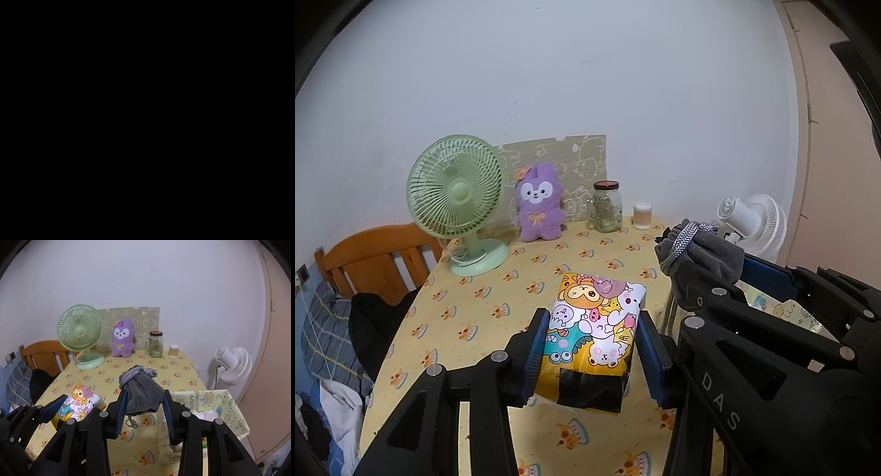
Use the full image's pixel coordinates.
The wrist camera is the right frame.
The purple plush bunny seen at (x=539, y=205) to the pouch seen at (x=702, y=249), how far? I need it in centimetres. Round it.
52cm

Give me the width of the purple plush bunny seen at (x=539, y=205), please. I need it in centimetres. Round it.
12cm

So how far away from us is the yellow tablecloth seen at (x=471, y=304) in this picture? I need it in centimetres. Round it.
40cm

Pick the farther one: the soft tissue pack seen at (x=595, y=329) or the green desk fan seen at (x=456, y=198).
The green desk fan

